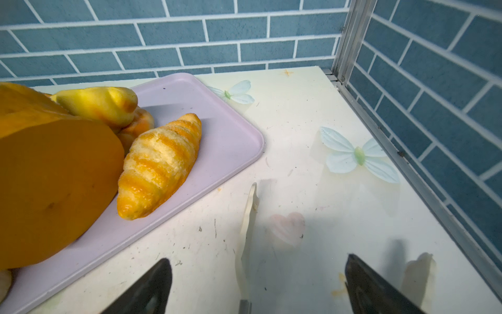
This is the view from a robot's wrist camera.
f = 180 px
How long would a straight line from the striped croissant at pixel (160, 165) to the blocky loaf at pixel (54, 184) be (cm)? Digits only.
7.4
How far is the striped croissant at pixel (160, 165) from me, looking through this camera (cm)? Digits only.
18.0
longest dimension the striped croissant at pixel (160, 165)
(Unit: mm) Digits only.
132
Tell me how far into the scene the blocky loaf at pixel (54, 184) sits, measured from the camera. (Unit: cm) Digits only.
13.6
